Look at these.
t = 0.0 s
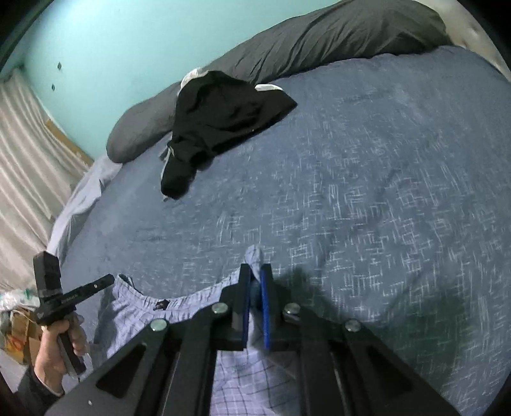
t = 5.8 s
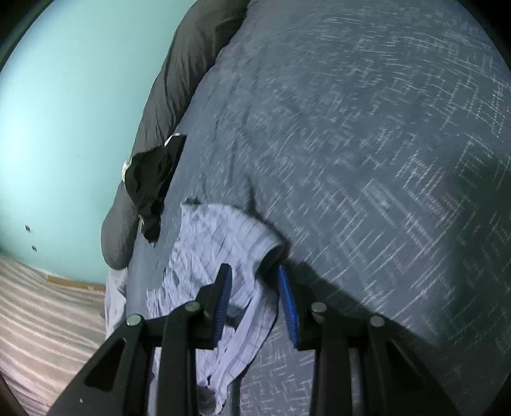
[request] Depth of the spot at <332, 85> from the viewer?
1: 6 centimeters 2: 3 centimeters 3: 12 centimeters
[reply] 3
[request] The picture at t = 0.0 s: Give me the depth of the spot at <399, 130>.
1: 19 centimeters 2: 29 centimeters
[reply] 1
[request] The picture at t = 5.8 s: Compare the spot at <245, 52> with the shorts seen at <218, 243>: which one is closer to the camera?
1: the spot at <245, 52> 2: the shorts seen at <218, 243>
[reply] 2
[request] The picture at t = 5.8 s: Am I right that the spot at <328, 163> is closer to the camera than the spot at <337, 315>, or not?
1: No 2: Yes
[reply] 1
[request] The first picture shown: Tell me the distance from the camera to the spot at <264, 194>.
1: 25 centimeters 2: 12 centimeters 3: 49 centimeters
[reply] 1
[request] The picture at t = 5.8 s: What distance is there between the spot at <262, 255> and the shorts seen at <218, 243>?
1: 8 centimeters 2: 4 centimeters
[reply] 1
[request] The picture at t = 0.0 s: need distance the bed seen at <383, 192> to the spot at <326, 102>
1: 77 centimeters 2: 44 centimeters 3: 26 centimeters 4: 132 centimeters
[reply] 3
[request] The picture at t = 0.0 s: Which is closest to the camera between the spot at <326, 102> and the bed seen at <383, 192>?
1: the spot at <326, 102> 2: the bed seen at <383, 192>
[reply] 2
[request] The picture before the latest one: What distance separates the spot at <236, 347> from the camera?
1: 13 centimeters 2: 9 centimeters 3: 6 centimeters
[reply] 3
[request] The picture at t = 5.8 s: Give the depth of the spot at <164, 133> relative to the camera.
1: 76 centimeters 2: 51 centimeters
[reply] 1
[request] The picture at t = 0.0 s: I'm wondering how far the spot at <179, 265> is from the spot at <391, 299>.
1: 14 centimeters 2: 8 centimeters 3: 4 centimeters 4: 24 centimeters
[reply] 4
